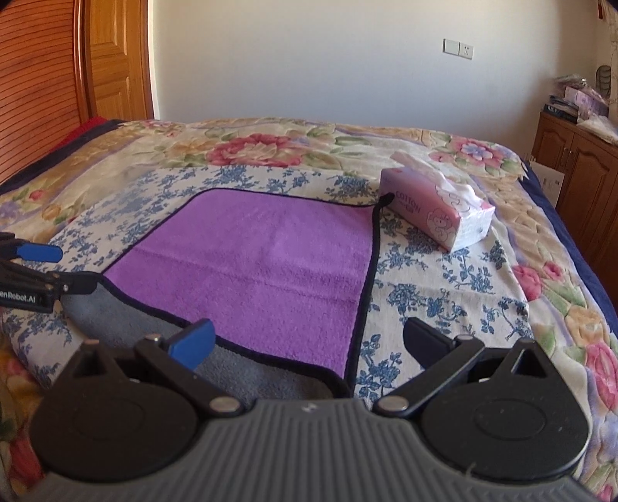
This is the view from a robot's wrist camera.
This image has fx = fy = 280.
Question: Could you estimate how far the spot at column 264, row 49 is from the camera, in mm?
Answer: Approximately 1285 millimetres

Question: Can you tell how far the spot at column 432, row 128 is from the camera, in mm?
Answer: Approximately 1360 millimetres

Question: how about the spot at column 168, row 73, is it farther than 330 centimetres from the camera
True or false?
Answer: False

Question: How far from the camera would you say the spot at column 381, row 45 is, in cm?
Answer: Approximately 115.7 centimetres

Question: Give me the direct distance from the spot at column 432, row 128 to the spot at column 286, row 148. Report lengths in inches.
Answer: Approximately 42.8 inches

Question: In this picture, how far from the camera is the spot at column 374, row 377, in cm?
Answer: Approximately 19.3 centimetres

